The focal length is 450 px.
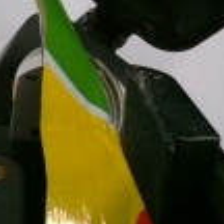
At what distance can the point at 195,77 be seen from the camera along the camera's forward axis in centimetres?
37.1

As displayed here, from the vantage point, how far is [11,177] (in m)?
0.073

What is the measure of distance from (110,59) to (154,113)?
138mm

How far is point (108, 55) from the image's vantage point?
22.6 centimetres

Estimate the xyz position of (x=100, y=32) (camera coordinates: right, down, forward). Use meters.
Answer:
(-0.006, -0.041, 0.229)

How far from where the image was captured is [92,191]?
0.079m

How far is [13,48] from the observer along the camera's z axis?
20.0 centimetres

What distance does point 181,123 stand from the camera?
0.283ft

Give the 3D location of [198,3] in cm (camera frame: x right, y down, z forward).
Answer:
(3.7, -4.8, 20.5)

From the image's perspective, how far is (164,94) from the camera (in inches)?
3.81

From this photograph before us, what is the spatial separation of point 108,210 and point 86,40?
15.5 cm

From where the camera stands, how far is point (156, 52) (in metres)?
0.356

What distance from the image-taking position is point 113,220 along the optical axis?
7.6 cm

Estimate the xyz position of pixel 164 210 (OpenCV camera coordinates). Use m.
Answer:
(0.009, 0.018, 0.085)
